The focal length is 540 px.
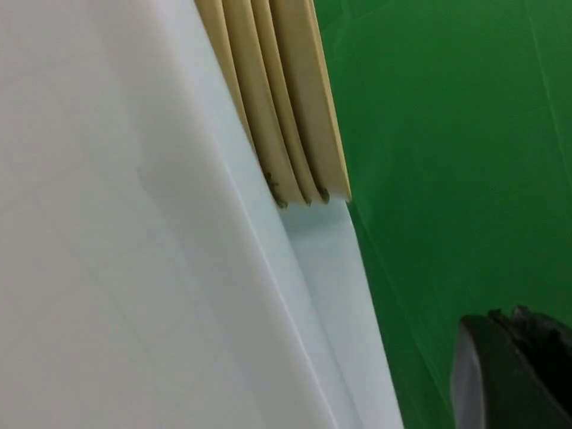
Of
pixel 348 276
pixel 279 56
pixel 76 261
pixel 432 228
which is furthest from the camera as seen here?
pixel 432 228

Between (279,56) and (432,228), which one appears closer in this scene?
(279,56)

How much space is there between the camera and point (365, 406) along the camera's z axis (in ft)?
1.246

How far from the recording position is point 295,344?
14.5 centimetres

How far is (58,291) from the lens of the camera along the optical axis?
155 millimetres

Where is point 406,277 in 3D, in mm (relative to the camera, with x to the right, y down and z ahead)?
(163, 86, 724)

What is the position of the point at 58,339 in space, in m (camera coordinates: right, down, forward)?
(-0.068, 0.037, 0.164)

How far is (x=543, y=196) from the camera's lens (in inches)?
24.60

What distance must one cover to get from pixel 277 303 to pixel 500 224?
580 mm

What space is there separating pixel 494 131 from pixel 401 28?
15.5 cm

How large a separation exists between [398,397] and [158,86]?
801 millimetres

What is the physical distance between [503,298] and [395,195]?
0.204 meters

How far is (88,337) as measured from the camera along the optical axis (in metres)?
0.160

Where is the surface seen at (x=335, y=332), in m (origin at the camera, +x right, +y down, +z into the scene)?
(0.043, 0.101, 0.460)

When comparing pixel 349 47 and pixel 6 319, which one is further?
pixel 349 47

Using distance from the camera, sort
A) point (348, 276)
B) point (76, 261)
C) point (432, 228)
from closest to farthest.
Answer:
point (76, 261) → point (348, 276) → point (432, 228)

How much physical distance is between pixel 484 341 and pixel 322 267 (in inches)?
17.99

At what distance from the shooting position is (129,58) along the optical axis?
11.7 centimetres

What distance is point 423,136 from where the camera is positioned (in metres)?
0.628

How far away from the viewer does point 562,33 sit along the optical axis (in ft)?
1.766

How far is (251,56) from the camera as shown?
0.894 feet

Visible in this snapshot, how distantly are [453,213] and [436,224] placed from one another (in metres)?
0.026
